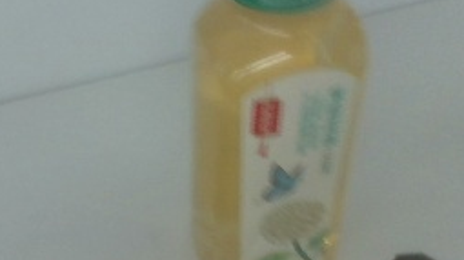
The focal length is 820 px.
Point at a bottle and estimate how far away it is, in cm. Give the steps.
Position in the image: (279, 40)
Opposite edges: (195, 54), (366, 56)
Size in pixels = sqrt((366 - 195)^2 + (56 - 54)^2) = 171 px
Actual size: about 6.4 cm
Depth = focal length * actual size / size in pixels = 820 * 6.4 / 171 = 30.7 cm
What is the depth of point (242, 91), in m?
0.305
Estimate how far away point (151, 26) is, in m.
0.511
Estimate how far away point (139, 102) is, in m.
0.504
